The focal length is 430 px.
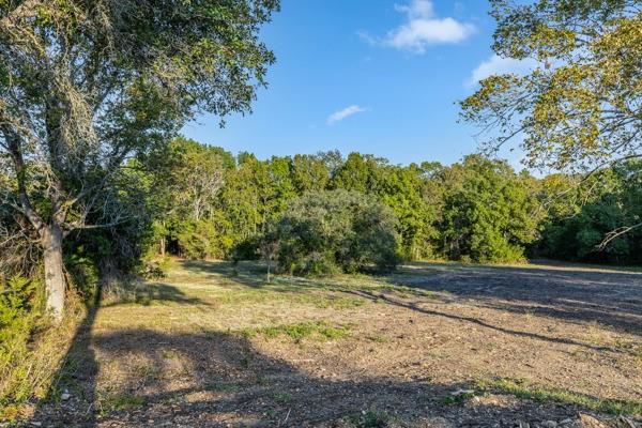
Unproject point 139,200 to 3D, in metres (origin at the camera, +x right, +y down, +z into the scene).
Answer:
(-3.49, -0.26, 8.24)

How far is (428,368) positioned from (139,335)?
4625mm

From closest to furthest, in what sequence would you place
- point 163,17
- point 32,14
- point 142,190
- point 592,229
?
point 32,14 → point 163,17 → point 142,190 → point 592,229

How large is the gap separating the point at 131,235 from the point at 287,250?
9.76 meters

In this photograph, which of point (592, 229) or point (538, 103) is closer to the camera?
point (538, 103)

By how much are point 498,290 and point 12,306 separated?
12723mm

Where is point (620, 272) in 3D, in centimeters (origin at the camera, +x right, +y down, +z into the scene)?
(1615, 315, 2314)

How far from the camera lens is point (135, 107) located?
662 centimetres

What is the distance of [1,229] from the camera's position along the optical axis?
732cm

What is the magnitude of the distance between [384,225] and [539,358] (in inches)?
561

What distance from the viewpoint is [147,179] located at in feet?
27.6

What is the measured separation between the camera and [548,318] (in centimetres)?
871

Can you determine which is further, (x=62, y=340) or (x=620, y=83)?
(x=62, y=340)

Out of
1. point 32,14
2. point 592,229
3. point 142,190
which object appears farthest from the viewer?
point 592,229

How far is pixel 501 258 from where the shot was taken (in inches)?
1252

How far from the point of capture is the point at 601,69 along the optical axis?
16.9ft

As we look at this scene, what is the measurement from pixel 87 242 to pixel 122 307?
1668mm

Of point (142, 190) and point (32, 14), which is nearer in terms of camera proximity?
point (32, 14)

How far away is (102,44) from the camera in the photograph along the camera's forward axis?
590cm

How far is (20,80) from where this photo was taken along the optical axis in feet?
16.0

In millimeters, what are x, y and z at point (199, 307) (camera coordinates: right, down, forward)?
(-2841, 2190, 10023)

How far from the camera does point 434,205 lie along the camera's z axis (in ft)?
121

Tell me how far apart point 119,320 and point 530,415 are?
740 cm
